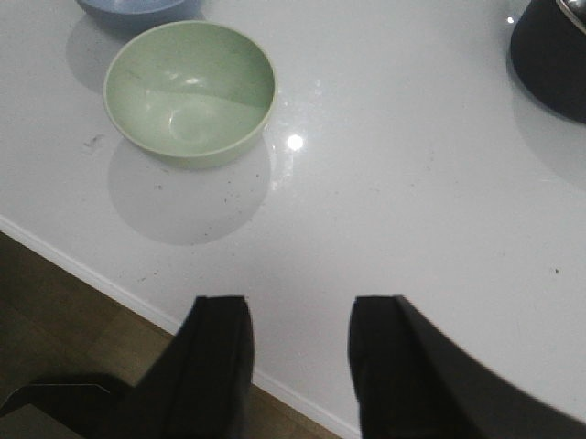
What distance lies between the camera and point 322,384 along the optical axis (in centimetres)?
32.3

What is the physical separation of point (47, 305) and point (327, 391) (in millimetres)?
976

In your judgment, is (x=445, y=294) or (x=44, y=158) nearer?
(x=445, y=294)

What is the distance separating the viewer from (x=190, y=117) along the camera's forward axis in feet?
1.324

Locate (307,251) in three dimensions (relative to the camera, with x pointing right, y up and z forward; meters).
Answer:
(0.014, -0.034, 0.363)

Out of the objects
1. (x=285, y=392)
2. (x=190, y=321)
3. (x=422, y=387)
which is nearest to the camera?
(x=422, y=387)

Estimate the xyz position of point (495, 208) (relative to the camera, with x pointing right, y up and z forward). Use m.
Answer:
(0.177, 0.001, 0.390)

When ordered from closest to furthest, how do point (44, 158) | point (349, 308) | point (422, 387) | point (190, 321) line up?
point (422, 387), point (190, 321), point (349, 308), point (44, 158)

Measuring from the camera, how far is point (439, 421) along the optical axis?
0.240ft

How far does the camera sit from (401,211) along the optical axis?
0.383 m

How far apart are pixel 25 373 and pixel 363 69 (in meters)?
1.011

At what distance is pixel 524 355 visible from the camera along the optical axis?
340 millimetres

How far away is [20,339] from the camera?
1.045 meters

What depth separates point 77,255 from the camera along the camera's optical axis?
0.351m

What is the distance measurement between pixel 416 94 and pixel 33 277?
1040 mm

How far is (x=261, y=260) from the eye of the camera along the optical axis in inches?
14.08

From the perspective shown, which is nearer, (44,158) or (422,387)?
(422,387)

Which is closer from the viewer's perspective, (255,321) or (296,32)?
(255,321)

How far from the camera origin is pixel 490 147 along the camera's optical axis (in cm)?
41.6

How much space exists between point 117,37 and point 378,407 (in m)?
0.455

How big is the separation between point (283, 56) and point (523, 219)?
26.6cm

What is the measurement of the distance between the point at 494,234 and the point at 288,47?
26.1cm

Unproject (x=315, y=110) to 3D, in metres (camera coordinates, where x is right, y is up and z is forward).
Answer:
(0.024, 0.092, 0.420)
